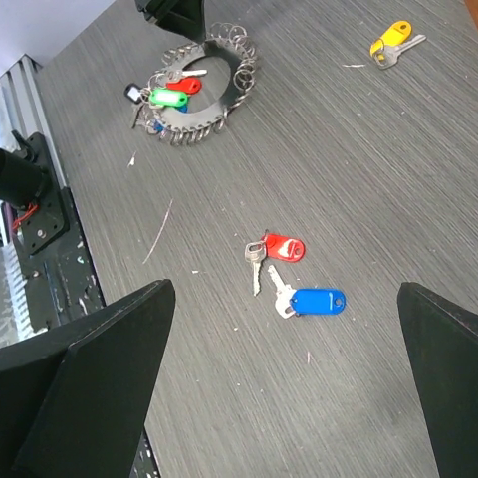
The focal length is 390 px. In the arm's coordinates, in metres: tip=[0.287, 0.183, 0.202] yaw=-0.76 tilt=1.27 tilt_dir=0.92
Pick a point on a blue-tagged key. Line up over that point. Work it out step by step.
Blue-tagged key: pixel (308, 301)
Where the gripper would land: (368, 346)
Error right in the picture ≈ -0.048 m
Error up in the picture ≈ 0.041 m
Picture right, in the arm's axes = (cos(yaw), sin(yaw)) = (cos(-0.76), sin(-0.76)) = (0.725, -0.689)
Picture up, in the arm's axes = (-sin(yaw), cos(yaw)) = (0.689, 0.725)
Move = error right · picture right + error up · picture up = -0.048 · (0.725, -0.689) + 0.041 · (0.689, 0.725) = (-0.007, 0.063) m
New position = tip + move = (0.287, 0.183) + (-0.007, 0.063) = (0.280, 0.246) m
Distance to move = √((-0.007)² + 0.063²) = 0.063 m
Lined up before the move (within 0.02 m)? 0.063 ≥ 0.02, so no
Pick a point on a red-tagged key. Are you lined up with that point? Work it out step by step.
Red-tagged key: pixel (283, 248)
Where the gripper would land: (368, 346)
Error right in the picture ≈ -0.072 m
Error up in the picture ≈ 0.093 m
Picture right, in the arm's axes = (cos(yaw), sin(yaw)) = (cos(-0.76), sin(-0.76)) = (0.725, -0.689)
Picture up, in the arm's axes = (-sin(yaw), cos(yaw)) = (0.689, 0.725)
Move = error right · picture right + error up · picture up = -0.072 · (0.725, -0.689) + 0.093 · (0.689, 0.725) = (0.012, 0.117) m
New position = tip + move = (0.287, 0.183) + (0.012, 0.117) = (0.299, 0.300) m
Distance to move = √(0.012² + 0.117²) = 0.118 m
Lined up (within 0.02 m)? 0.118 ≥ 0.02, so no
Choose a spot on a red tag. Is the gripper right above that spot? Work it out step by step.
Red tag: pixel (190, 85)
Where the gripper would land: (368, 346)
Error right in the picture ≈ -0.196 m
Error up in the picture ≈ 0.328 m
Picture right, in the arm's axes = (cos(yaw), sin(yaw)) = (cos(-0.76), sin(-0.76)) = (0.725, -0.689)
Picture up, in the arm's axes = (-sin(yaw), cos(yaw)) = (0.689, 0.725)
Move = error right · picture right + error up · picture up = -0.196 · (0.725, -0.689) + 0.328 · (0.689, 0.725) = (0.084, 0.373) m
New position = tip + move = (0.287, 0.183) + (0.084, 0.373) = (0.371, 0.556) m
Distance to move = √(0.084² + 0.373²) = 0.382 m
Lined up (within 0.02 m)? 0.382 ≥ 0.02, so no
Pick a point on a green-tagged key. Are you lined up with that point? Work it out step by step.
Green-tagged key: pixel (163, 97)
Where the gripper would land: (368, 346)
Error right in the picture ≈ -0.230 m
Error up in the picture ≈ 0.314 m
Picture right, in the arm's axes = (cos(yaw), sin(yaw)) = (cos(-0.76), sin(-0.76)) = (0.725, -0.689)
Picture up, in the arm's axes = (-sin(yaw), cos(yaw)) = (0.689, 0.725)
Move = error right · picture right + error up · picture up = -0.230 · (0.725, -0.689) + 0.314 · (0.689, 0.725) = (0.050, 0.386) m
New position = tip + move = (0.287, 0.183) + (0.050, 0.386) = (0.337, 0.569) m
Distance to move = √(0.050² + 0.386²) = 0.389 m
Lined up (within 0.02 m)? 0.389 ≥ 0.02, so no
